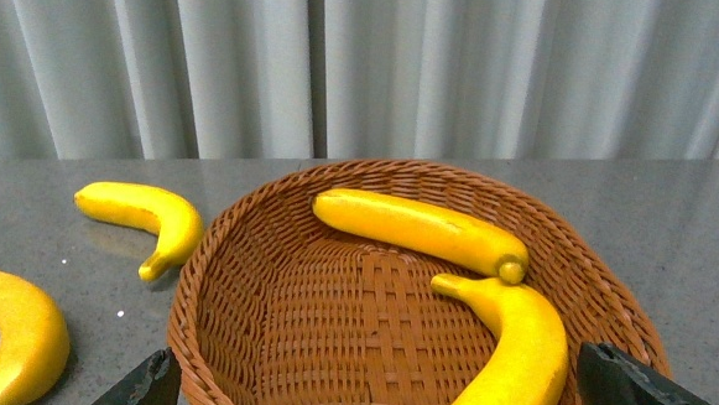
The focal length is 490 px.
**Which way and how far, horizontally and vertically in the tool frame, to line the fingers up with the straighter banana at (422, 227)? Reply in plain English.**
Go 68 mm to the right and 109 mm down.

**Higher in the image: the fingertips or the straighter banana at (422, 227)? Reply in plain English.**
The straighter banana at (422, 227) is higher in the image.

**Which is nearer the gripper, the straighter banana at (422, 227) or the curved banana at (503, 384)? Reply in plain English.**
My pick is the curved banana.

